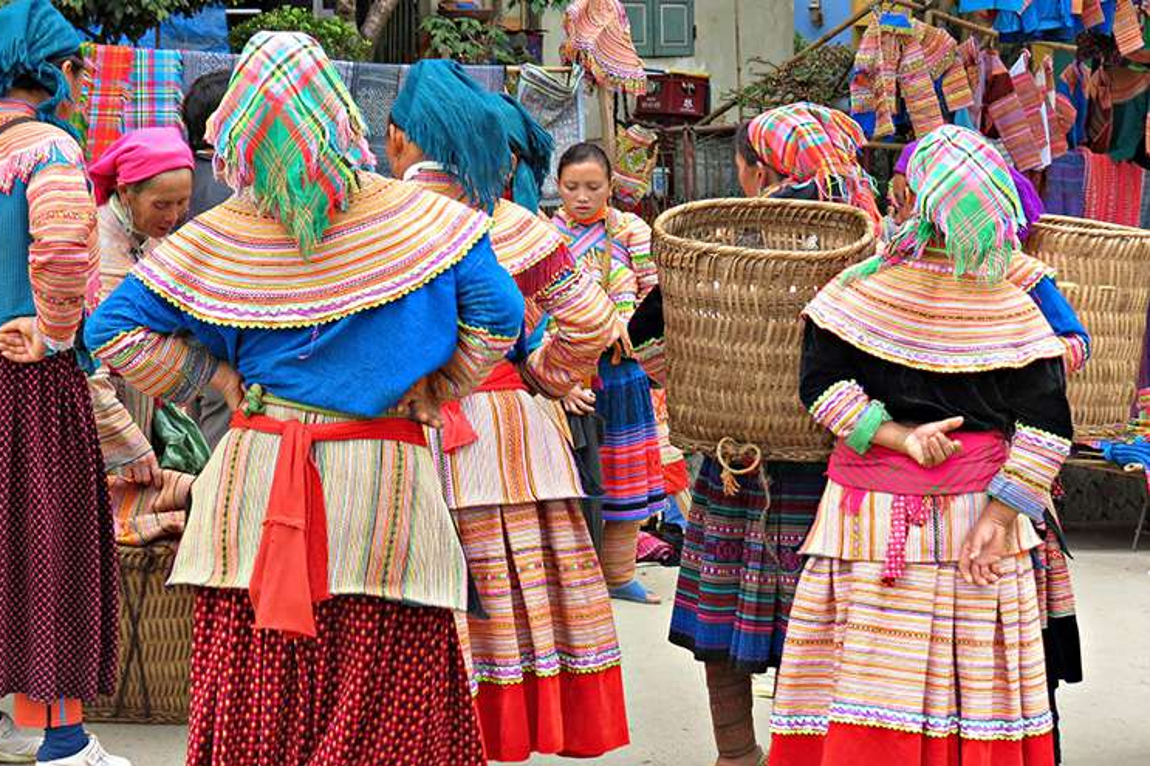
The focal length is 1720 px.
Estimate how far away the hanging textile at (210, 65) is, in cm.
921.9
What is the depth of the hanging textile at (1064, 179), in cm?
996.1
